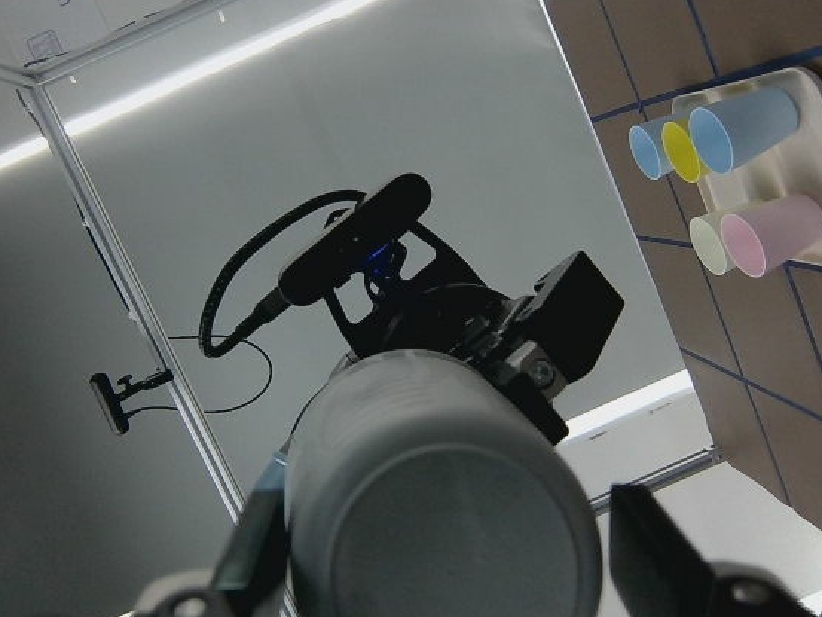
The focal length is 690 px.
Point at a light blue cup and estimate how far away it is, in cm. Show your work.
Location: (736, 128)
Opposite edges: (728, 99), (761, 152)
Apparent span = sqrt((761 - 728)^2 + (152 - 99)^2) = 62 px
Actual span: about 6.4 cm
Distance from the camera = focal length * actual span / apparent span = 690 * 6.4 / 62 = 71.2 cm
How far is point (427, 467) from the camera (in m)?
0.137
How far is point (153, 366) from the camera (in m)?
1.471
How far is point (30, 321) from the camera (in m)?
2.468
